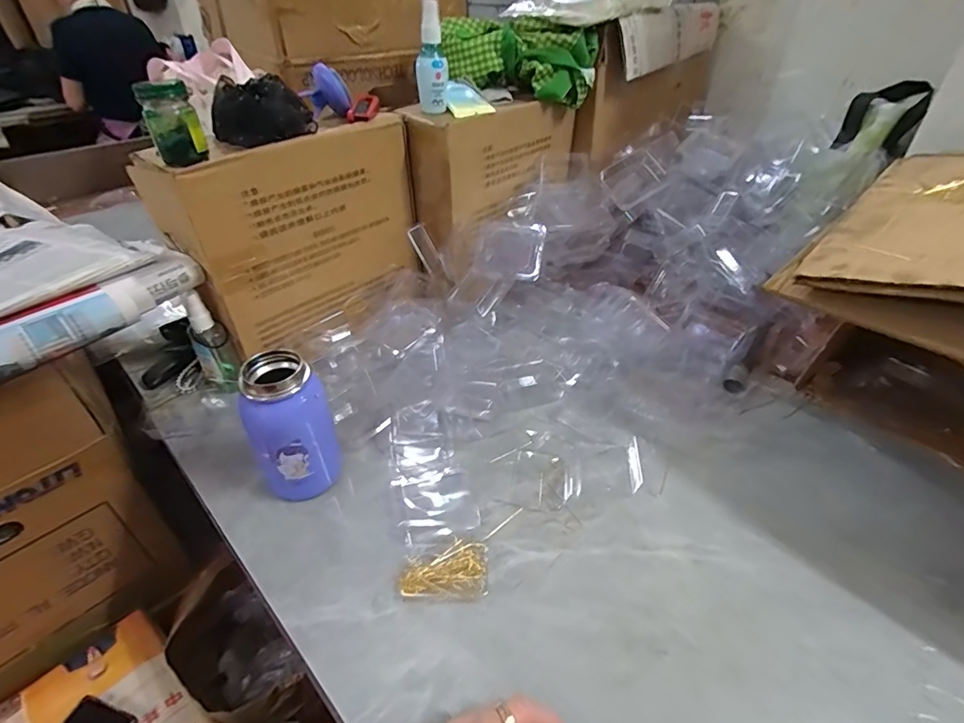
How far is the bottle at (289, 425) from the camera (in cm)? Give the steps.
Edges: (264, 351), (313, 498)
Physical size ≈ 14.5 cm
Size in the image = sqrt((313 - 264)^2 + (498 - 351)^2) = 155 px
Focal length ≈ 480 px
Depth = focal length * physical size / size in the image = 480 * 14.5 / 155 = 44.9 cm
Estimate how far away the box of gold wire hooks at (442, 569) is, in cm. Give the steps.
Edges: (398, 576), (487, 575)
Physical size ≈ 7.6 cm
Size in the image = sqrt((487 - 398)^2 + (576 - 575)^2) = 89 px
Depth = focal length * physical size / size in the image = 480 * 7.6 / 89 = 41.0 cm
